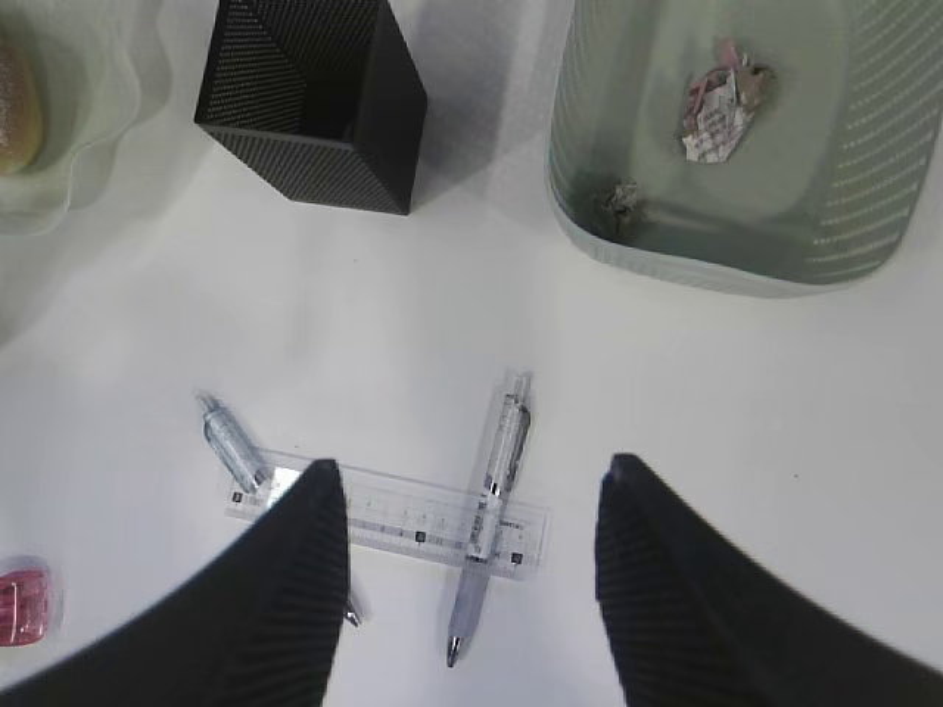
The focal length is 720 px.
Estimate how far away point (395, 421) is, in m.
0.392
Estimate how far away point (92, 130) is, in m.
0.435
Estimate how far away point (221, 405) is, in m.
0.402
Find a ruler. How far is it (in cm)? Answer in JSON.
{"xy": [404, 516], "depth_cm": 37.7}
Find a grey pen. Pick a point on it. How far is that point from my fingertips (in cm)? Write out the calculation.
Where the fingertips would meet: pixel (468, 477), depth ≈ 12.1 cm
Grey pen: pixel (512, 430), depth ≈ 37.5 cm
Ahead = object depth − fingertip depth = 37.5 − 12.1 = 25.4 cm
Right of the fingertips ≈ 2.0 cm
Down from the fingertips ≈ 2.9 cm
Straight-line distance = √(ahead² + right² + down²) = √(25.4² + 2.0² + 2.9²) = 25.6 cm
